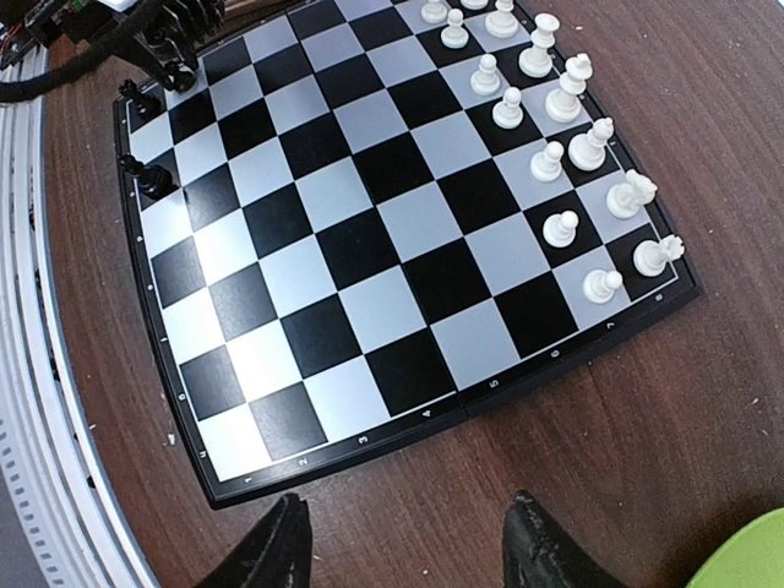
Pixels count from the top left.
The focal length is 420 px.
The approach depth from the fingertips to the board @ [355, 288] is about 11 cm.
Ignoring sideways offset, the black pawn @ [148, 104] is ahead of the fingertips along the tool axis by 19 cm.
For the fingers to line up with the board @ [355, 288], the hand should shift 2 cm to the left.
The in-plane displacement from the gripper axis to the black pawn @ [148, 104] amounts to 16 cm to the left and 11 cm up.
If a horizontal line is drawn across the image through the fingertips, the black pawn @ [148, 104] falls above it.
